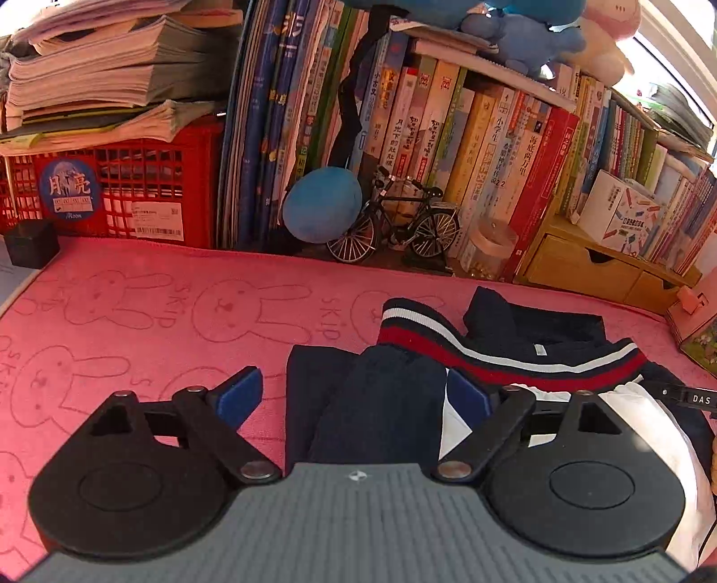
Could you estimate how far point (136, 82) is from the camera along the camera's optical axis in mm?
159

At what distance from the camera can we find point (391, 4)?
0.23 m

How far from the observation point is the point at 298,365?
8.19 inches

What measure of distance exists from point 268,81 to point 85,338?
0.26 m

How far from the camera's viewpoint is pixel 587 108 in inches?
12.46

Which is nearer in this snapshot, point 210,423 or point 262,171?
point 210,423

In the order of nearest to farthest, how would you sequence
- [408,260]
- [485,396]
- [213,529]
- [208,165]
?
1. [213,529]
2. [485,396]
3. [208,165]
4. [408,260]

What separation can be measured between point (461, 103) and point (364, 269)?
0.21 metres

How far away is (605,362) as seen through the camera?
25.1cm

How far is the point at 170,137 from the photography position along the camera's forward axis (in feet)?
0.57

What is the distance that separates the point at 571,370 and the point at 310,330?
22.2 cm

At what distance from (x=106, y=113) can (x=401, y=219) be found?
305 millimetres

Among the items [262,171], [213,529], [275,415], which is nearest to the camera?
[213,529]

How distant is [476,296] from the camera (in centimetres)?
28.6

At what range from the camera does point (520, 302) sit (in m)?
0.36

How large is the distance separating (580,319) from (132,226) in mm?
485

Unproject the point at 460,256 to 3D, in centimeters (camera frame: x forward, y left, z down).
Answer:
(39.8, -12.6, -4.2)

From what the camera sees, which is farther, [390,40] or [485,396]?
[390,40]

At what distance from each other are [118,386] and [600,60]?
0.60 meters

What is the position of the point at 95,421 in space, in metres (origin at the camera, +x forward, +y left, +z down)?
(0.066, 0.072, 0.036)

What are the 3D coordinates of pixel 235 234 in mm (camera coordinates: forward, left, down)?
(315, 121, -56)

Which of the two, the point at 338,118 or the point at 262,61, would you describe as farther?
the point at 338,118

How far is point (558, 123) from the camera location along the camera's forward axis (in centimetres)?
28.8
